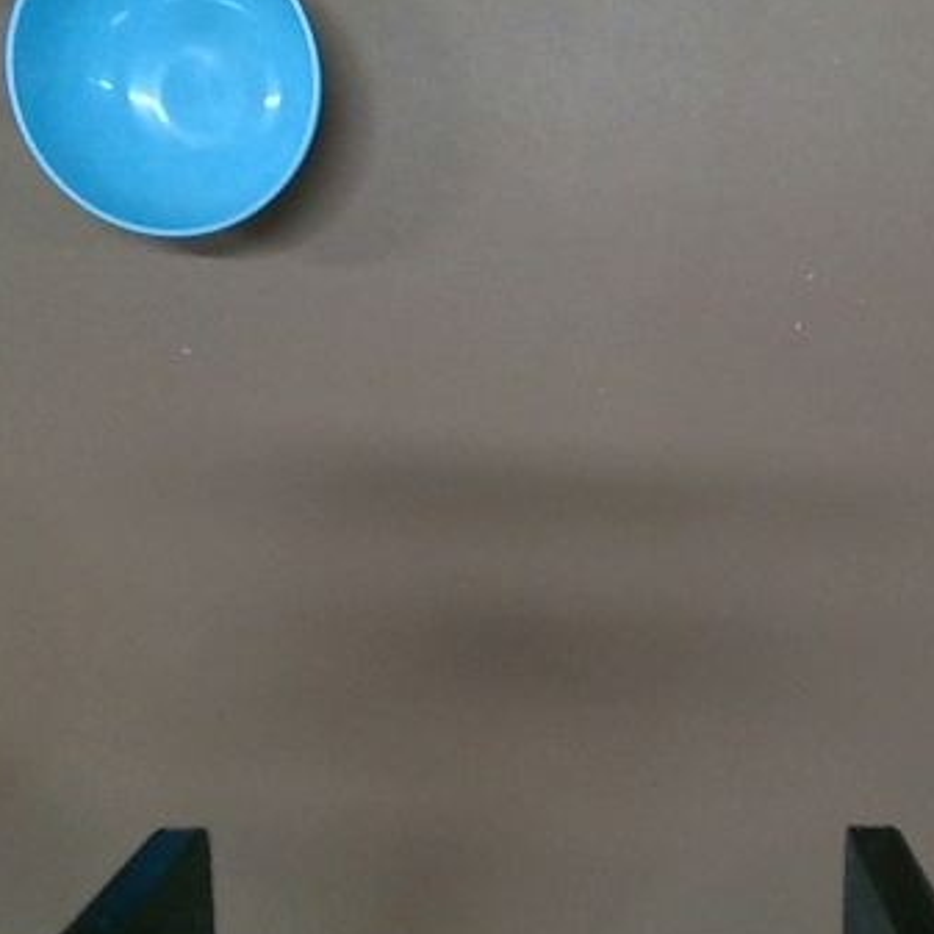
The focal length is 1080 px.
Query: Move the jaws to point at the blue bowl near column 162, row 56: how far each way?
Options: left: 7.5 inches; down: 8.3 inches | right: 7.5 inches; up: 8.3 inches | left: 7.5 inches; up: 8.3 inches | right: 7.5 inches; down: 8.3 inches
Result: left: 7.5 inches; up: 8.3 inches
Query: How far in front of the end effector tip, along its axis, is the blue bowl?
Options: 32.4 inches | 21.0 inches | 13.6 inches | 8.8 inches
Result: 13.6 inches
